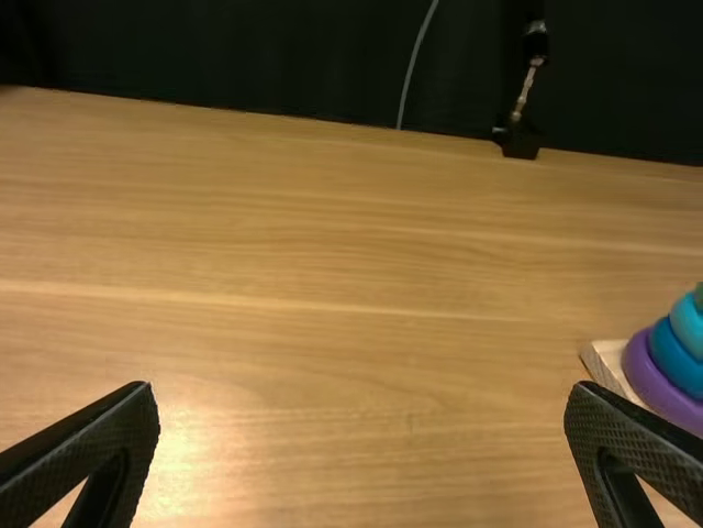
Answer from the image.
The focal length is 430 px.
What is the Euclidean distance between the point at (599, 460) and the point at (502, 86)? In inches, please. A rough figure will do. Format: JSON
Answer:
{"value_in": 26}
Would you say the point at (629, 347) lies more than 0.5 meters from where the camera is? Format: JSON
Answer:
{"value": false}
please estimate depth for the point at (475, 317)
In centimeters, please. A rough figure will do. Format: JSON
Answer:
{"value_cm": 32}
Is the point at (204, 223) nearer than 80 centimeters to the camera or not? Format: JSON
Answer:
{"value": true}
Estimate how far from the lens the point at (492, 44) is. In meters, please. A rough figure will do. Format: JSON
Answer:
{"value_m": 0.60}
